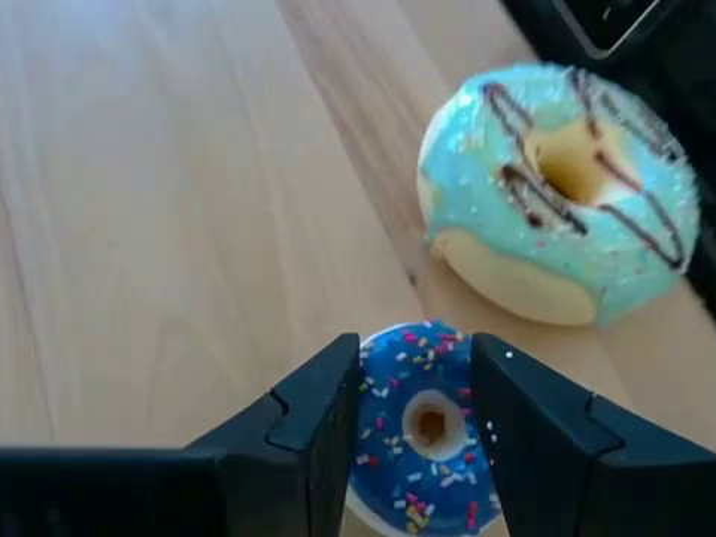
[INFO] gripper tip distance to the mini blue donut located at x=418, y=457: 0.8 in
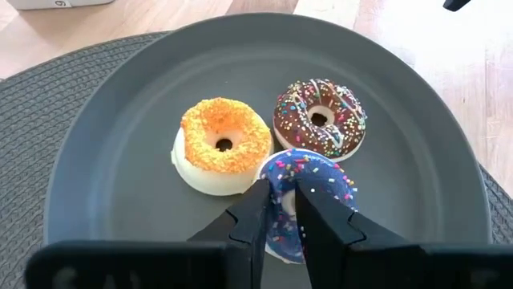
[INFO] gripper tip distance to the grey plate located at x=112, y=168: 3.6 in
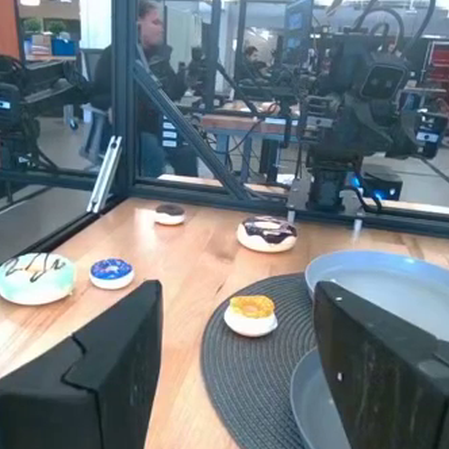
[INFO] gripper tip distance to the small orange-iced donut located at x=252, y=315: 12.2 in
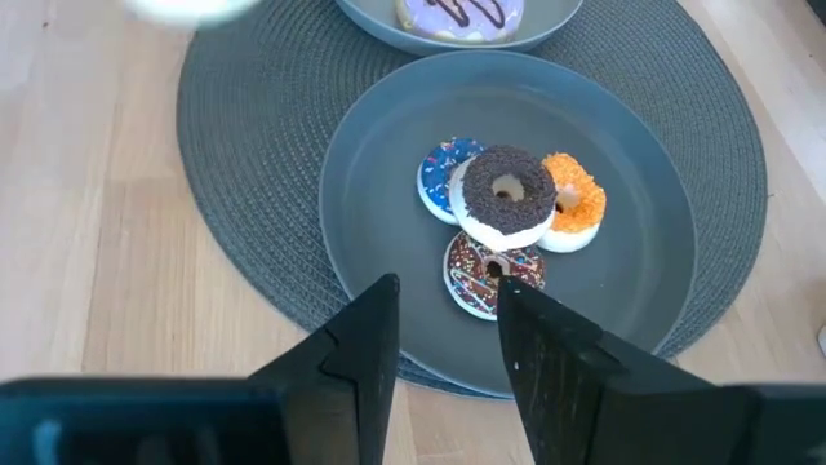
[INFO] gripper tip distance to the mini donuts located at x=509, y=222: 3.3 in
